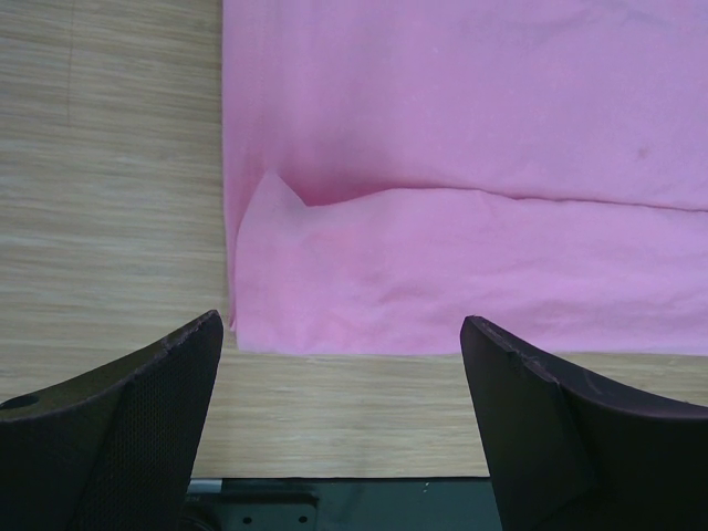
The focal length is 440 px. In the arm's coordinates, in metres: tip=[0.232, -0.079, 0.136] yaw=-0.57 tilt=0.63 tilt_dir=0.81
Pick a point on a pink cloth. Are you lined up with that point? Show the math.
Pink cloth: at (438, 163)
Spot straight below the gripper: (319, 246)
Error right in the picture: about 0.073 m
Error up in the picture: about 0.051 m
Picture right, in the arm's axes = (cos(yaw), sin(yaw)) = (cos(-0.57), sin(-0.57)) = (0.842, -0.540)
Picture up, in the arm's axes = (-sin(yaw), cos(yaw)) = (0.540, 0.842)
Move = error right * picture right + error up * picture up = 0.073 * (0.842, -0.540) + 0.051 * (0.540, 0.842) = (0.089, 0.004) m
New position = tip + move = (0.232, -0.079) + (0.089, 0.004) = (0.321, -0.075) m
Length of the move = sqrt(0.089^2 + 0.004^2) = 0.089 m
Lined up (within 0.02 m)? 0.089 >= 0.02, so no
